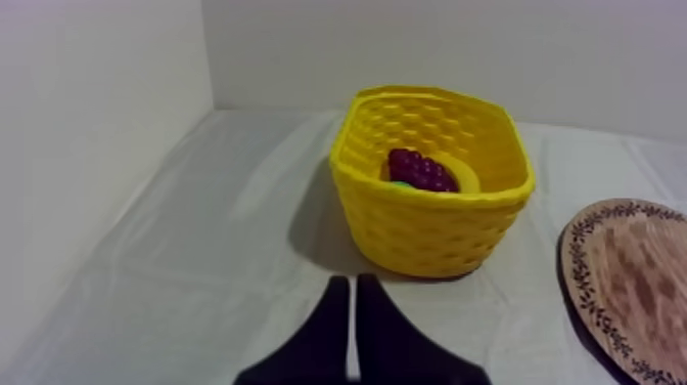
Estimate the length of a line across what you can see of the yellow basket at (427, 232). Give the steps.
Actual span ≈ 16.8 cm
Opposite edges: (331, 150), (516, 212)
Span in the image = √((516 − 331)² + (212 − 150)²) = 195 px
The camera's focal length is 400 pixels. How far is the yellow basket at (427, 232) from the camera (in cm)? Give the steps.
Distance from the camera = focal length × actual span / span in the image = 400 × 16.8 / 195 = 34.5 cm
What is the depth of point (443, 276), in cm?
35.5
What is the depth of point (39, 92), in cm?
30.0
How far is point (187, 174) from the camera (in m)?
0.541
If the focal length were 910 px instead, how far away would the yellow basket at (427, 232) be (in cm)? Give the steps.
Distance from the camera = focal length × actual span / span in the image = 910 × 16.8 / 195 = 78.4 cm
